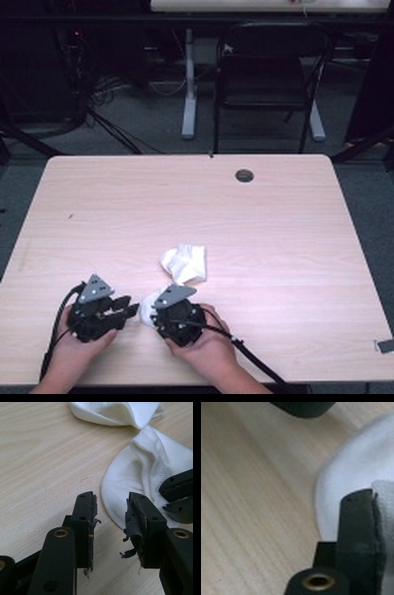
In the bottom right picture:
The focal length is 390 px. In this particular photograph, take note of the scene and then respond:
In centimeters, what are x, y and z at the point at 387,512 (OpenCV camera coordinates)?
(2.2, 0.3, 9.1)

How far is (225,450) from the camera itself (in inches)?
5.49

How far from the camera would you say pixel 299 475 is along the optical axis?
130 mm

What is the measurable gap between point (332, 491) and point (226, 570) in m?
0.040

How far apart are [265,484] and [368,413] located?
45 mm

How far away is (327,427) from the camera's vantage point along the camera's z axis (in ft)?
0.451

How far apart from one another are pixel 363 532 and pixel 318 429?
0.229 ft

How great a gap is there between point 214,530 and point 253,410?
4.8 cm

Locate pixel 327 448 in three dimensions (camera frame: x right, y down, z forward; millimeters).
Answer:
(11, -17, 133)

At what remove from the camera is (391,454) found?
11.2 centimetres

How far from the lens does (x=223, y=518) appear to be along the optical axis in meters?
0.127

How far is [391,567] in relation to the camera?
0.088m

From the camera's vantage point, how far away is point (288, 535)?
0.121 m

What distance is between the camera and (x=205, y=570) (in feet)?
0.393

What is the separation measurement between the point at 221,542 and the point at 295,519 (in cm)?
2.4

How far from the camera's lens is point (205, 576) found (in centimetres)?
11.9

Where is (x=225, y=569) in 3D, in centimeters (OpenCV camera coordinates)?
(-2.1, 2.1, 11.9)
